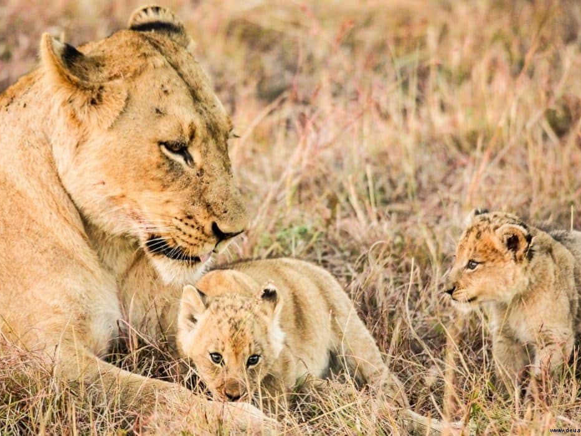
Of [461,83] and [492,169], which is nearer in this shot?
[492,169]

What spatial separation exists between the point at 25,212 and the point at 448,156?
7.32 m

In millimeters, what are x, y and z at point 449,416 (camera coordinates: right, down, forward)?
(694, 867, 7840)

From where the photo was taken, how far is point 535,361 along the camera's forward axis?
360 inches

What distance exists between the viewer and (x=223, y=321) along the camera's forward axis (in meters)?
8.05

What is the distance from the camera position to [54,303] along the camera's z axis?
804 cm

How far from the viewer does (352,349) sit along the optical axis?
30.6ft

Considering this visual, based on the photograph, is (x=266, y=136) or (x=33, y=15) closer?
(x=266, y=136)

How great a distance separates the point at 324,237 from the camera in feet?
39.8

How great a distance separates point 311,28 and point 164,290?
11.5 meters

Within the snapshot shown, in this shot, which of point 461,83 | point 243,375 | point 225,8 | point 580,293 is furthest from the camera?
point 225,8

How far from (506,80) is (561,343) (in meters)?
8.05

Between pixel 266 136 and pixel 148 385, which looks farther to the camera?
pixel 266 136

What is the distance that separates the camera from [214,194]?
331 inches

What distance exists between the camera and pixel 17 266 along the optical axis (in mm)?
8117

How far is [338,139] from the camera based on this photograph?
14883mm

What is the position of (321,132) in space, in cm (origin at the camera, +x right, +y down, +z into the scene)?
(25, -69, 1463)

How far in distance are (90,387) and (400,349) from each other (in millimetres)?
2441

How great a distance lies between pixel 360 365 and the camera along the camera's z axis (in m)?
9.20

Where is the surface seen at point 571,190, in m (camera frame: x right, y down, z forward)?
(2.03, -0.20, 12.96)

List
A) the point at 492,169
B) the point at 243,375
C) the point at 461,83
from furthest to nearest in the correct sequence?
the point at 461,83 > the point at 492,169 > the point at 243,375

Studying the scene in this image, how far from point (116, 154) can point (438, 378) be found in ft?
6.99

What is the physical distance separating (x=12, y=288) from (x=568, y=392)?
2.67 m
